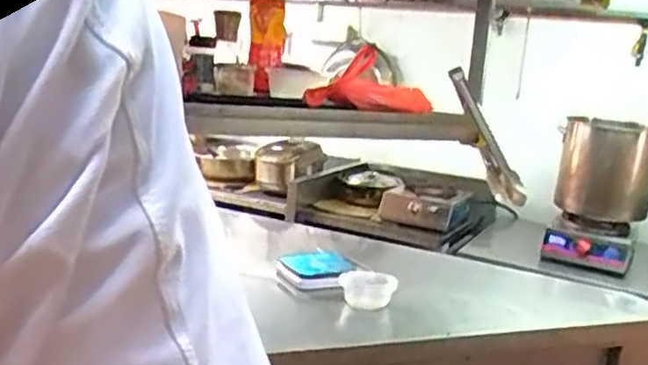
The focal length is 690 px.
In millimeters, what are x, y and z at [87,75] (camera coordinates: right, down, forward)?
(-70, -31, 204)

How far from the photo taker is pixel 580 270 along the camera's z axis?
8.654 ft

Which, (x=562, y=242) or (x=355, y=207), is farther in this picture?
(x=355, y=207)

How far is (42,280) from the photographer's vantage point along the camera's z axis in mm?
208

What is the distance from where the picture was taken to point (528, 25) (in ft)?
9.00

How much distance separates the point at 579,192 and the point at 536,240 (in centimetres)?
24.8

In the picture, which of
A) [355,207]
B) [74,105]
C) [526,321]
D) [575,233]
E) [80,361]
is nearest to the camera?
[74,105]

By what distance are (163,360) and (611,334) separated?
53.34 inches

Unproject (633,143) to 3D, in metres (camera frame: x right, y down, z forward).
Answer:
(1.013, -0.128, 2.246)

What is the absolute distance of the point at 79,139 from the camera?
20.3 cm

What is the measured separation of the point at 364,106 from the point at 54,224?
1.10 m

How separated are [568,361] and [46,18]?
4.548ft

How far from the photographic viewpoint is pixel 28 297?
0.21 meters

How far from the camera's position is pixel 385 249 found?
2.47 m

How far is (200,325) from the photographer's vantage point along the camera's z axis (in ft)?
0.82

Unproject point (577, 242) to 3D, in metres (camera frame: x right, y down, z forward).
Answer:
(0.929, 0.221, 2.516)

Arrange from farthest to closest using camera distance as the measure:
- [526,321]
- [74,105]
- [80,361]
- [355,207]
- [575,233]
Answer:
[355,207] > [575,233] > [526,321] > [80,361] > [74,105]

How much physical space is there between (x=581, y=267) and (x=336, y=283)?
1.55 m

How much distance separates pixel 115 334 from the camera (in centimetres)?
23.1

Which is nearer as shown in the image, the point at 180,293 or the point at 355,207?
the point at 180,293

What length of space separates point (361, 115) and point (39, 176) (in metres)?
1.12

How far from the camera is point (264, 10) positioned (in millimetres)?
1394

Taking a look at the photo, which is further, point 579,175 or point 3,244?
point 579,175
